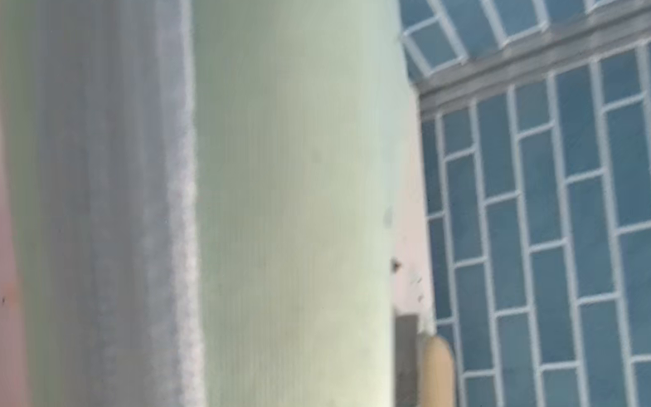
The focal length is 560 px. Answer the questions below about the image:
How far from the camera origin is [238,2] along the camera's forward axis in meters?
0.056

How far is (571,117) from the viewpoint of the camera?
688 mm

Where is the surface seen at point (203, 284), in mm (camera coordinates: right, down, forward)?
(-12, 7, 53)

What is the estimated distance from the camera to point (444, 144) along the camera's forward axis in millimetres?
743

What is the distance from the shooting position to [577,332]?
2.053ft

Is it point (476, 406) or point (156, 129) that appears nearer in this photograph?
point (156, 129)

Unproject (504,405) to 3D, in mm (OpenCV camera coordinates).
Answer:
(198, 214, 634)

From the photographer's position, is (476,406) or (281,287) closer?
(281,287)

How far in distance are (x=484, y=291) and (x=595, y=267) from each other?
109mm

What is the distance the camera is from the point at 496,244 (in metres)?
0.686

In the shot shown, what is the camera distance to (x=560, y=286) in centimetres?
64.6

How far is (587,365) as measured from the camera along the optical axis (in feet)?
2.012

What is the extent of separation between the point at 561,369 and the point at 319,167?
0.640m

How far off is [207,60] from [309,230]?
18 millimetres

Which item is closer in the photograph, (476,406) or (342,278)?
(342,278)

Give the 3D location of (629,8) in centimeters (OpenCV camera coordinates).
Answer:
(28.8, -16.5, 66.9)

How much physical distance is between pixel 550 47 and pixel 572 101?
59mm

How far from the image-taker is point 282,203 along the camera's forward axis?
2.20 inches

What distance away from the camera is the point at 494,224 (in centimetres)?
69.2

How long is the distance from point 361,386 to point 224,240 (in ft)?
0.066
